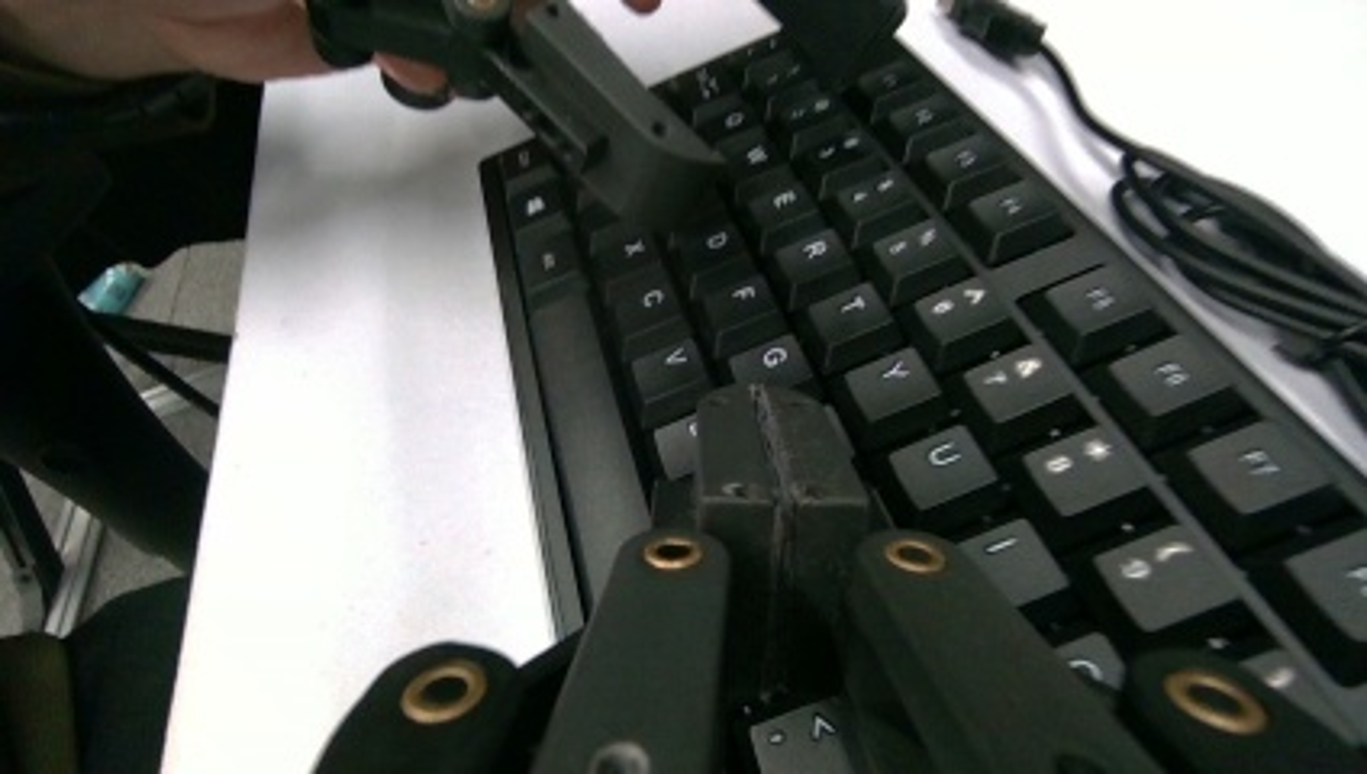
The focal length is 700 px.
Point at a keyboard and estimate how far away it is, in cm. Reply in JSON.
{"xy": [891, 278], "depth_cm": 14.5}
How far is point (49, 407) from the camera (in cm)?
32.2
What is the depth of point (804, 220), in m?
0.163
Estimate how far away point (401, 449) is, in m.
0.178
